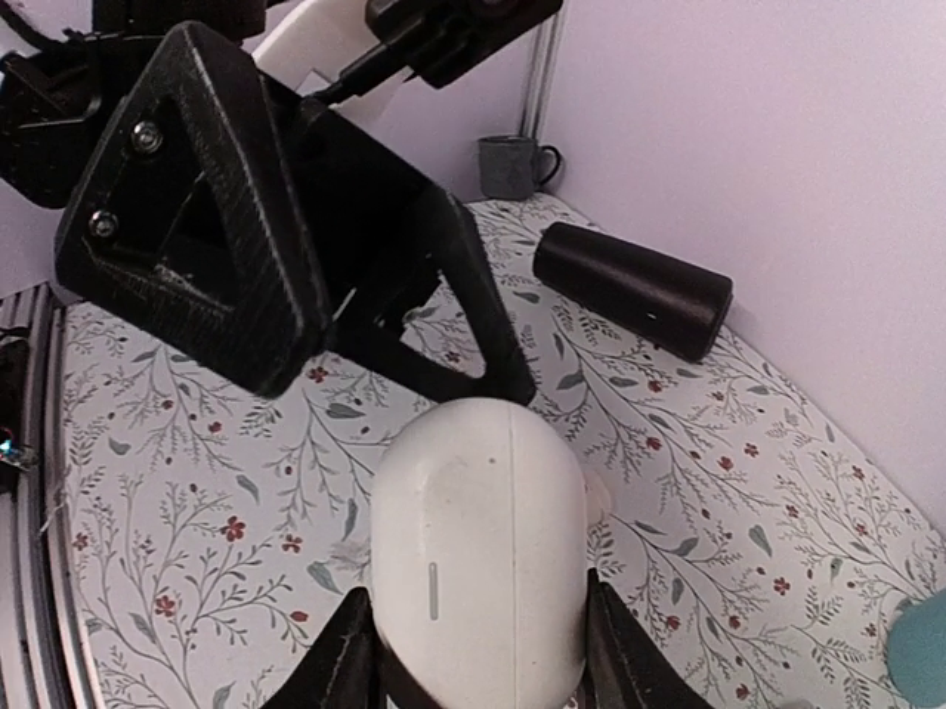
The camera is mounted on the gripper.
(1) Is a small leftward camera yaw a good way to centre the black cylinder at (671, 302)?
Solution: no
(2) Cropping slivers off the image's upper edge, which object is lost sooner, the dark mug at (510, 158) or the black cylinder at (671, 302)?
Solution: the dark mug
(3) A bar sliding in from the left side of the image would reach which one last, the black cylinder at (671, 302) or the dark mug?
Solution: the black cylinder
